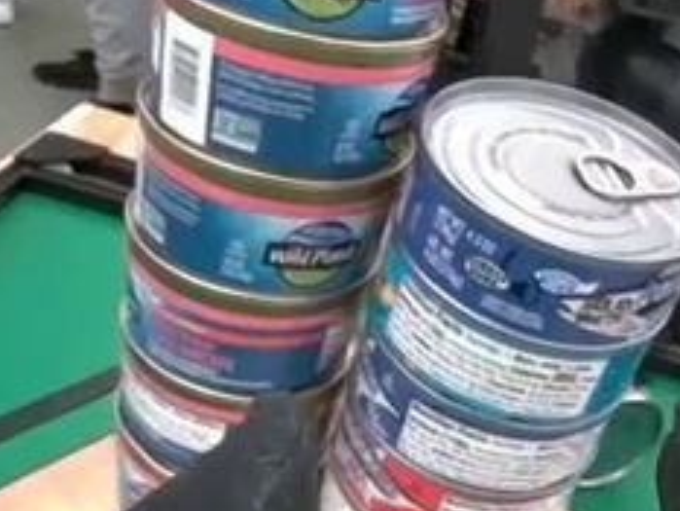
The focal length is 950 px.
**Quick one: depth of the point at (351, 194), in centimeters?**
Around 27.6cm.

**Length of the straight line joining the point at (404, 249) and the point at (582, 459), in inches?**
Looks like 3.5in.

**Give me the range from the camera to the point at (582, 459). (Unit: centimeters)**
Close to 28.5cm.

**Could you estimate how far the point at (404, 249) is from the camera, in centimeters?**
26.5cm.

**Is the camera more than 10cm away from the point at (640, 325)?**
Yes

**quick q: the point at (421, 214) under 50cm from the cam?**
Yes

